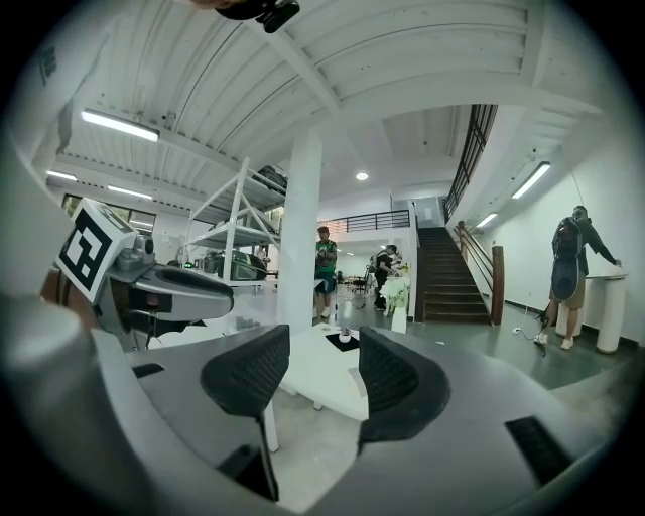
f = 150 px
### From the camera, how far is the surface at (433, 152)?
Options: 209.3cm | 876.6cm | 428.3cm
428.3cm

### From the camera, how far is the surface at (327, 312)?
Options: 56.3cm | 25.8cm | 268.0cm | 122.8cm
268.0cm

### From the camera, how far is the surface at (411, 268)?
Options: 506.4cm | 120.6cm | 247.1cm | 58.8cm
247.1cm

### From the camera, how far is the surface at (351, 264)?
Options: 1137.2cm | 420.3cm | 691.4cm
691.4cm

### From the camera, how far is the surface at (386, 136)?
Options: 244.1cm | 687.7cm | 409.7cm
409.7cm

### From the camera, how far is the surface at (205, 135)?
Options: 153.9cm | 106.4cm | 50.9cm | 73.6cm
153.9cm

